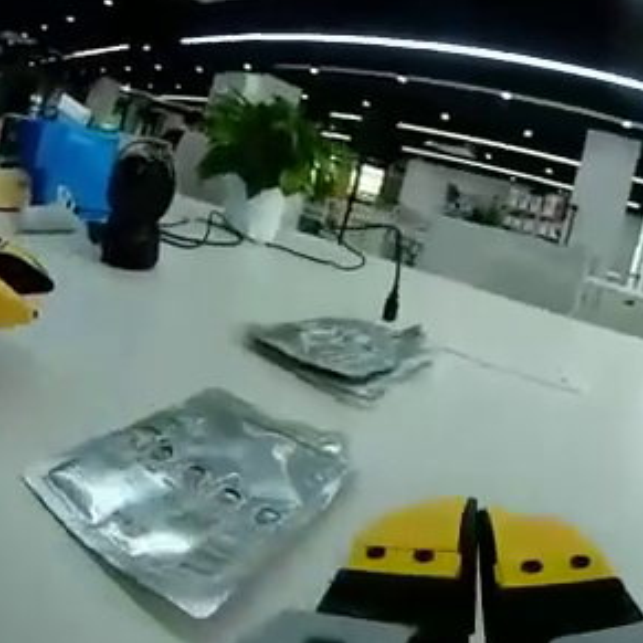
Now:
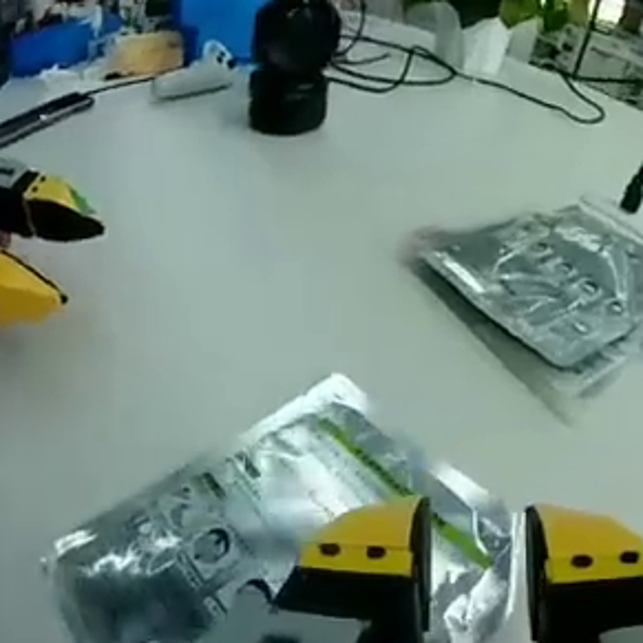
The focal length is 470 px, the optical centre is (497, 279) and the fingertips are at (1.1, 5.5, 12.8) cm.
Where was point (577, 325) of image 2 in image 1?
[362, 360]
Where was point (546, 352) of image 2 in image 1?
[344, 371]
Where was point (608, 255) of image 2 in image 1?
[377, 335]
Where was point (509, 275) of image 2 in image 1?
[312, 343]
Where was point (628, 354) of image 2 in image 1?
[396, 375]
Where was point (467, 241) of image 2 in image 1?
[280, 330]
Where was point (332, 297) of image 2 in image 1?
[198, 357]
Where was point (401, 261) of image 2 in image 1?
[238, 344]
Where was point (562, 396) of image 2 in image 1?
[355, 395]
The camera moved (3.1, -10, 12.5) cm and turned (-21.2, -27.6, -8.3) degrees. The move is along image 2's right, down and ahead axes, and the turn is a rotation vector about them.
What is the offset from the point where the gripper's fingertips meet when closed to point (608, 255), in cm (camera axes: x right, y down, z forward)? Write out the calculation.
Same point in image 1: (377, 335)
Lens distortion: small
With the camera's turn undone = (377, 335) rotated by (21.2, 27.6, 8.3) degrees = (616, 154)
Disparity in y = 154 - 255 = -101 px
Pixels from centre = 154 - 279 = -125 px
Depth = (focal length · move down - pixels from centre · move ahead) / disparity = (470 · (-10) - (-125) · 12.5) / (-101) = (-4700 - (-1562.5)) / (-101) = -3137.5 / (-101) = 31.1 cm
Right of the camera ≈ 7.5 cm
Down from the camera ≈ -1.6 cm
From the fingertips = (right, down, depth) - fingertips = (7.5, -1.6, 31.1) - (1.1, 5.5, 12.8) = (6.4, -7.1, 18.3) cm
If I closed now, would that point be between the fingertips? no
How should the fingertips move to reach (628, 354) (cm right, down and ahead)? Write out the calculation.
Same point in image 1: (396, 375)
Lens distortion: small
With the camera's turn undone = (396, 375) rotated by (21.2, 27.6, 8.3) degrees = (629, 198)
Disparity in y = 198 - 354 = -156 px
Pixels from centre = 198 - 279 = -81 px
Depth = (focal length · move down - pixels from centre · move ahead) / disparity = (470 · (-10) - (-81) · 12.5) / (-156) = (-4700 - (-1012.5)) / (-156) = -3687.5 / (-156) = 23.6 cm
Right of the camera ≈ 6.9 cm
Down from the camera ≈ 4.0 cm
From the fingertips = (right, down, depth) - fingertips = (6.9, 4.0, 23.6) - (1.1, 5.5, 12.8) = (5.8, -1.5, 10.8) cm
If I closed now, would that point be between the fingertips? no
